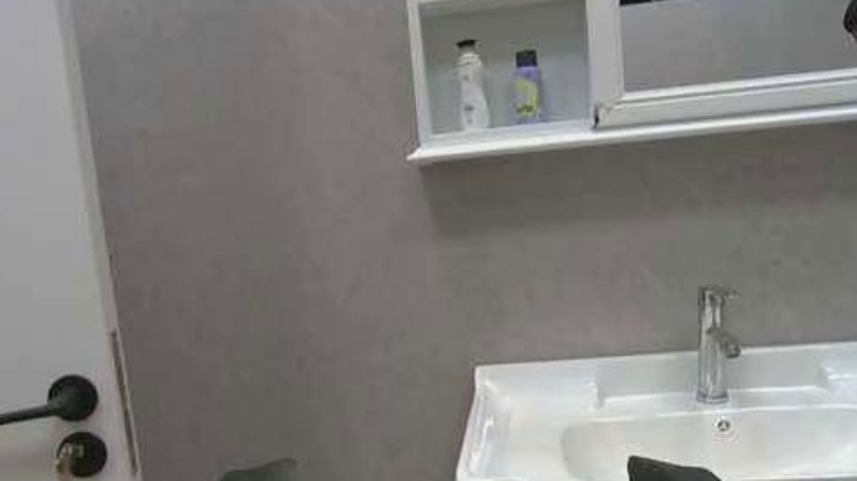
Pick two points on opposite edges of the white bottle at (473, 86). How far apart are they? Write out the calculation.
Physical size ≈ 14.2 cm
Opposite edges: (470, 40), (476, 128)
Size in pixels = √((476 - 470)² + (128 - 40)²) = 88 px
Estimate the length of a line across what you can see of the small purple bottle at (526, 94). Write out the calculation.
Physical size ≈ 11.5 cm
Opposite edges: (525, 51), (528, 123)
Size in pixels = √((528 - 525)² + (123 - 51)²) = 72 px
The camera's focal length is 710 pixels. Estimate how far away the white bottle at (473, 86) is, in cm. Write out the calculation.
Distance from the camera = focal length × physical size / size in pixels = 710 × 14.2 / 88 = 114.6 cm
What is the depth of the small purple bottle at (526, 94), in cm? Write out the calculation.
Distance from the camera = focal length × physical size / size in pixels = 710 × 11.5 / 72 = 113.4 cm
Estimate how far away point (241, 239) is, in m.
1.312
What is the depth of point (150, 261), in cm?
134.2
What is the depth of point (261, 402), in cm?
136.1
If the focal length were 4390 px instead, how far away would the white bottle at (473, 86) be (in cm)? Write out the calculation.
Distance from the camera = focal length × physical size / size in pixels = 4390 × 14.2 / 88 = 708.4 cm
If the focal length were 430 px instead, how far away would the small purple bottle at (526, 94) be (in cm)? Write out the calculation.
Distance from the camera = focal length × physical size / size in pixels = 430 × 11.5 / 72 = 68.7 cm
